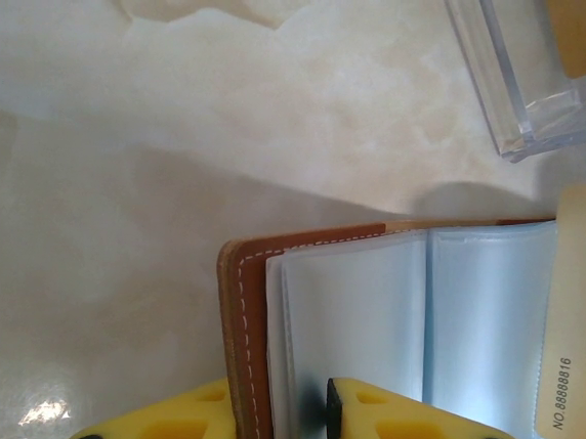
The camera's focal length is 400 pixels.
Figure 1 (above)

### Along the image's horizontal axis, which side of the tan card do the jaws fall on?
Left

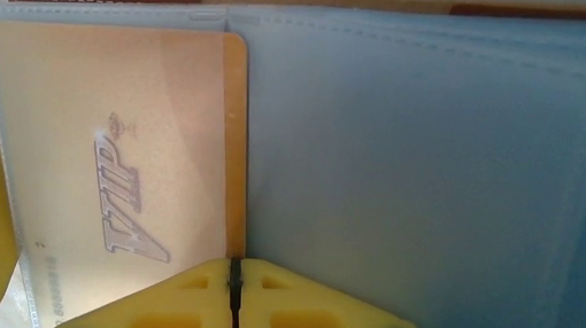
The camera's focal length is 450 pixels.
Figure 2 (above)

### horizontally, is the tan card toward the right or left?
Left

